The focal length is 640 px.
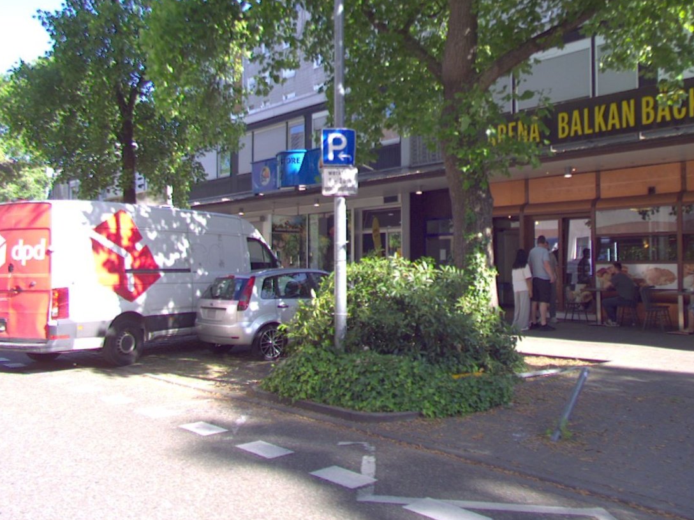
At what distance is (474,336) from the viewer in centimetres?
724

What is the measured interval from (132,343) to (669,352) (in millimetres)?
8584

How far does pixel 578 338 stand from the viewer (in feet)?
38.4

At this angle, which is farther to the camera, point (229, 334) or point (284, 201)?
point (284, 201)

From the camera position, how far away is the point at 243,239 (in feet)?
42.9

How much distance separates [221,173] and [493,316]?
20.2m

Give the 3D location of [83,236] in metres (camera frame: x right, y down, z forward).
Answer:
(-3.89, -0.35, 9.82)

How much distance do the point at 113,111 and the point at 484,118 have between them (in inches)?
425

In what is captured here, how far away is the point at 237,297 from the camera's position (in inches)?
408

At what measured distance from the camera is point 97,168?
59.6 feet

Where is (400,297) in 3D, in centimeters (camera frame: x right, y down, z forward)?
(61, 41, 716)

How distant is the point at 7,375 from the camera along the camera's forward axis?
9805 mm

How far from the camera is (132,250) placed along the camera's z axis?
417 inches

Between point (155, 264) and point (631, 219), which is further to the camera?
point (631, 219)

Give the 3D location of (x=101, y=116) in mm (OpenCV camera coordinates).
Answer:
(-5957, -3409, 16029)

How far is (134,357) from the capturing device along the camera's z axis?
10.6 meters

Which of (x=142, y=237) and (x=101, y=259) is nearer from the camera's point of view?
(x=101, y=259)

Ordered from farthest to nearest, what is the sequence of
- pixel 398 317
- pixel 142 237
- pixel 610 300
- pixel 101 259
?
pixel 610 300 > pixel 142 237 > pixel 101 259 > pixel 398 317

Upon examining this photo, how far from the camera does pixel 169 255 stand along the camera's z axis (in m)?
11.3

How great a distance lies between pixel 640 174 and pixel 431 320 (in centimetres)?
844

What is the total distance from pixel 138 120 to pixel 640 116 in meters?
12.6

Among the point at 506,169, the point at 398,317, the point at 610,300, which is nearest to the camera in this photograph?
the point at 398,317

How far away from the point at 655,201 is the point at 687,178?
77 cm
